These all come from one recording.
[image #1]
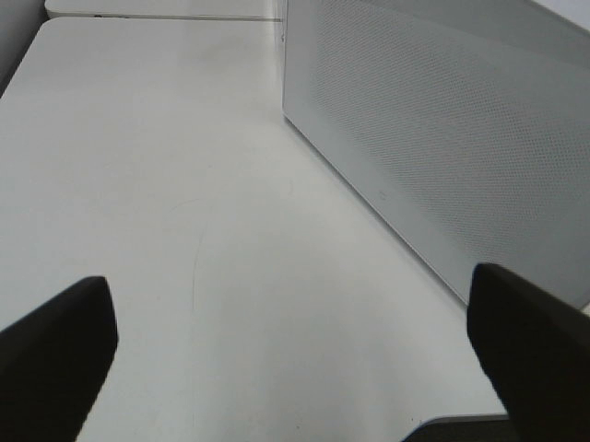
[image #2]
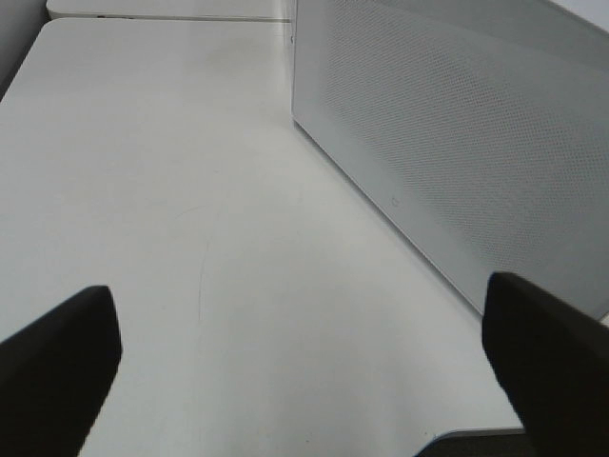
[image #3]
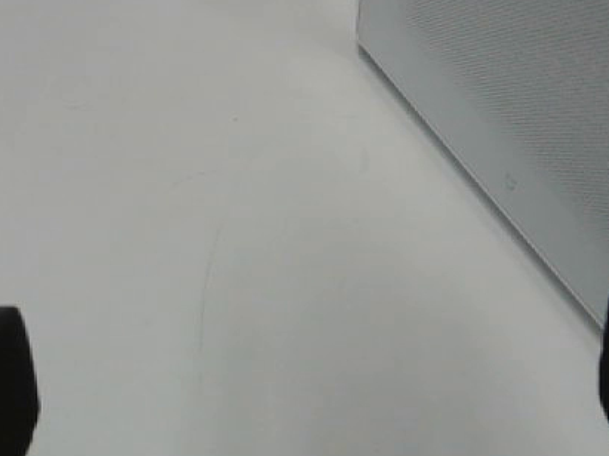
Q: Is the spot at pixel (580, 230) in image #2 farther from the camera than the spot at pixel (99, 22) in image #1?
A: no
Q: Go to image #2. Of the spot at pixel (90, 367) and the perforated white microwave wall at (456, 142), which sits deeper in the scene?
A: the perforated white microwave wall at (456, 142)
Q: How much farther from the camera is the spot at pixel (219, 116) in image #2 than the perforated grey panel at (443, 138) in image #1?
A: 218 mm
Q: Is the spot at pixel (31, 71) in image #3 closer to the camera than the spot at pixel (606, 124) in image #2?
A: no
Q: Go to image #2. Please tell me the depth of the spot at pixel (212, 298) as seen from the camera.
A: 401 mm
